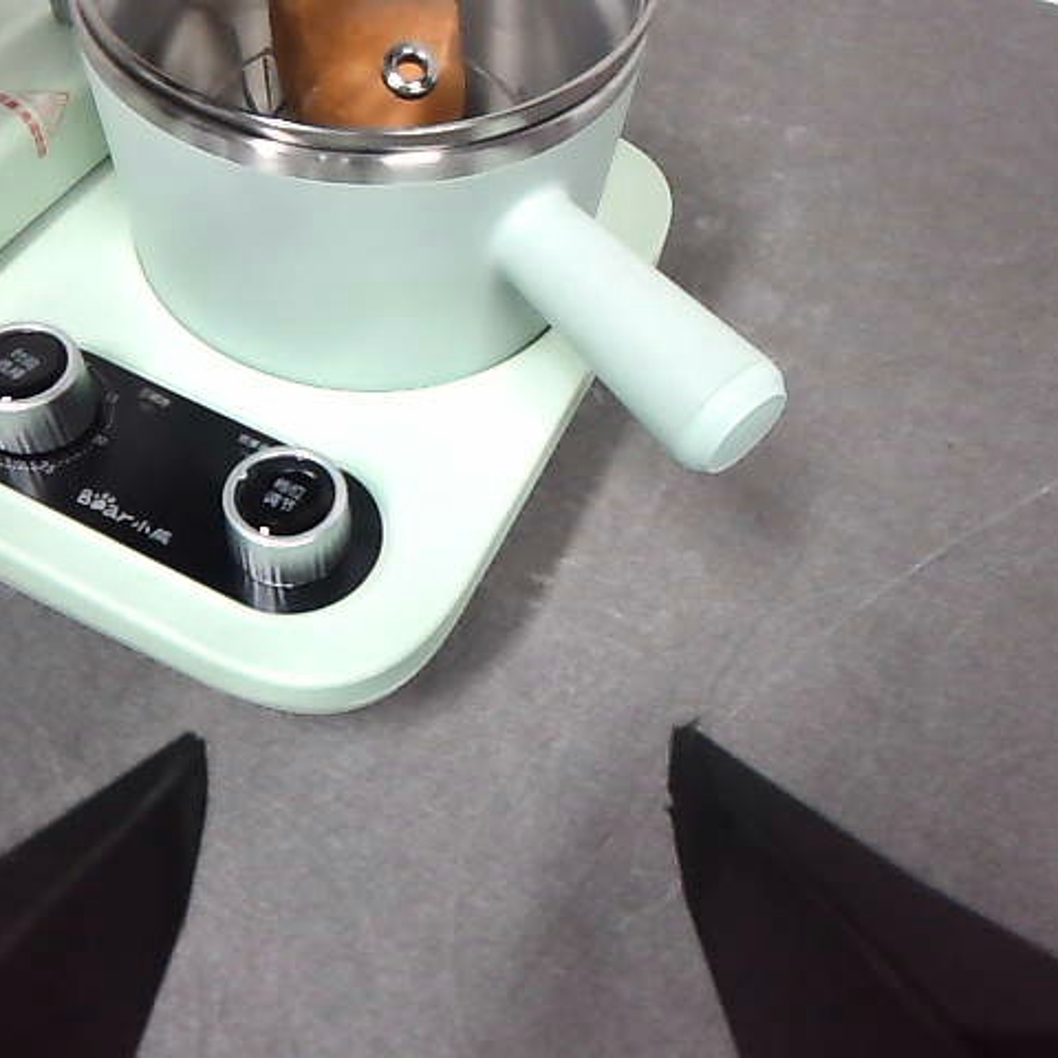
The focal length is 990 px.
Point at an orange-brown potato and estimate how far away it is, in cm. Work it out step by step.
Location: (355, 54)
Edges: (276, 65), (466, 65)
Size in the image = 466 - 276 = 190 px
True size: about 5.7 cm
Depth = focal length * true size / size in the image = 990 * 5.7 / 190 = 29.7 cm
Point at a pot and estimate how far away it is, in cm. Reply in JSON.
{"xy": [355, 245], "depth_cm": 25.9}
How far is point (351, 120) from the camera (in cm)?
28.2
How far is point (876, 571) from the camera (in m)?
0.352
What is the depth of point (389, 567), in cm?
27.5
